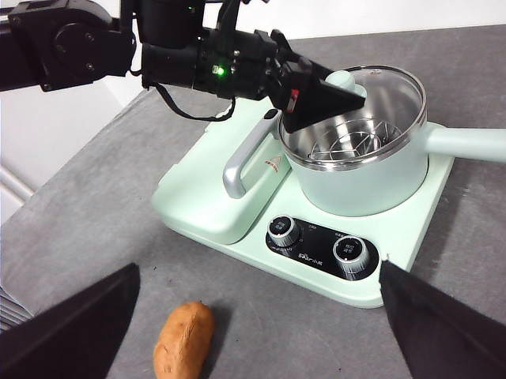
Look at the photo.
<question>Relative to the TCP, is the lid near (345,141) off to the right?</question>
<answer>yep</answer>
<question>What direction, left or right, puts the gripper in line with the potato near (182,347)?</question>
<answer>I'd say left.</answer>
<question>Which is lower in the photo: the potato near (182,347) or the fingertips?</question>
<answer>The potato near (182,347) is lower in the photo.</answer>
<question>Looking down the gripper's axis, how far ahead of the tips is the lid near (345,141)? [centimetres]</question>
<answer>30.2 centimetres from the fingertips.</answer>
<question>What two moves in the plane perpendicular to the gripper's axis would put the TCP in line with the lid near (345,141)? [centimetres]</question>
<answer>In the gripper frame, pointing the fingers straight at the lid near (345,141) calls for a shift of 9.9 centimetres right and 2.7 centimetres down.</answer>
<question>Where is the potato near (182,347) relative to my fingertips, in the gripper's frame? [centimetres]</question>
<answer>It's 8.4 centimetres left, 23.1 centimetres down and 19.6 centimetres forward.</answer>
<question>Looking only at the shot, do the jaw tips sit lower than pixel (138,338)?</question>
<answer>Nope.</answer>
